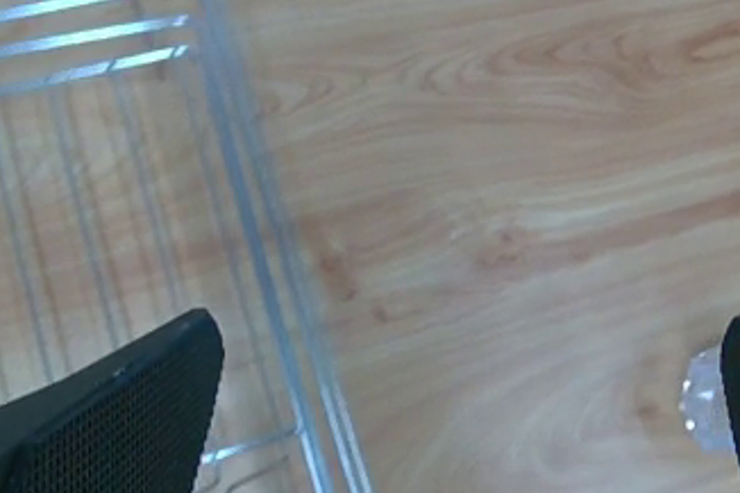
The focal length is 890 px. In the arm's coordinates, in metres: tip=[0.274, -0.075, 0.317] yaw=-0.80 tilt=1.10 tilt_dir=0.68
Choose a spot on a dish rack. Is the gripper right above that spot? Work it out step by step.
Dish rack: at (262, 194)
Going straight down, the gripper lands at: (363, 391)
Offset right in the picture ~ -0.055 m
Offset up in the picture ~ 0.098 m
Picture right, in the arm's axes = (cos(yaw), sin(yaw)) = (cos(-0.80), sin(-0.80)) = (0.697, -0.717)
Picture up, in the arm's axes = (-sin(yaw), cos(yaw)) = (0.717, 0.697)
Move = offset right * picture right + offset up * picture up = -0.055 * (0.697, -0.717) + 0.098 * (0.717, 0.697) = (0.032, 0.108) m
New position = tip + move = (0.274, -0.075) + (0.032, 0.108) = (0.306, 0.033) m
Length of the move = sqrt(0.032**2 + 0.108**2) = 0.113 m
Lined up (within 0.02 m)? 0.113 >= 0.02, so no
